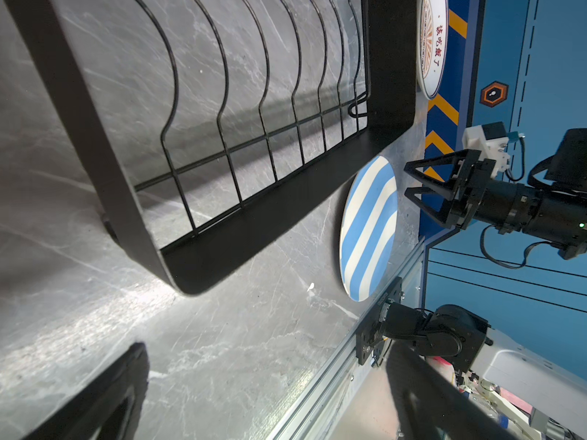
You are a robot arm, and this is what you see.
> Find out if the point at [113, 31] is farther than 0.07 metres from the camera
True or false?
True.
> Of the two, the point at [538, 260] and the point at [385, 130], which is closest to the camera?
point at [385, 130]
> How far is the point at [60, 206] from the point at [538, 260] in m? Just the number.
0.81
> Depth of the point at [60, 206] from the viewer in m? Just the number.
0.11
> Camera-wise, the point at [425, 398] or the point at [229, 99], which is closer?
point at [425, 398]
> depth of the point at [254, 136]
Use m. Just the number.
0.19
